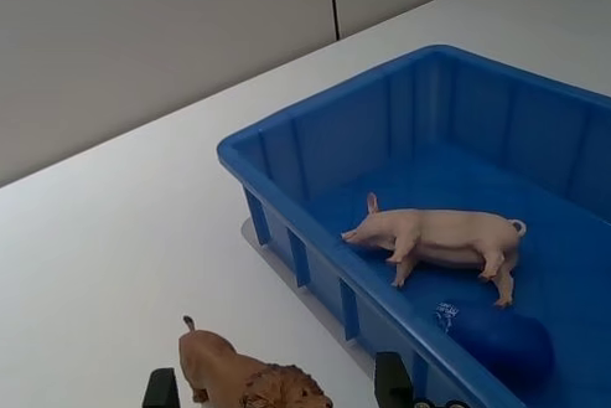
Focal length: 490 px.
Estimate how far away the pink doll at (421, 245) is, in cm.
25.4
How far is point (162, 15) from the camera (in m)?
0.454
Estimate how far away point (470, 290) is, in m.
0.255
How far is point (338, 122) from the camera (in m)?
0.315
